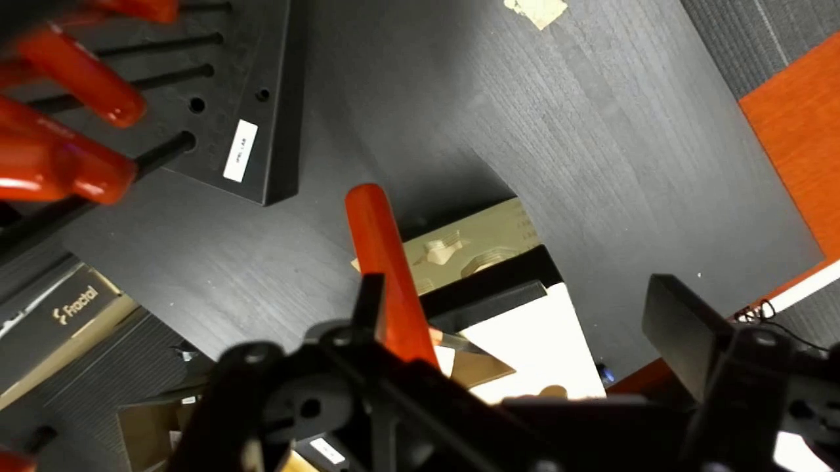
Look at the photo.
width check, the large red handle at (50, 50) vs 3.4 centimetres: is it wider
Answer: nope
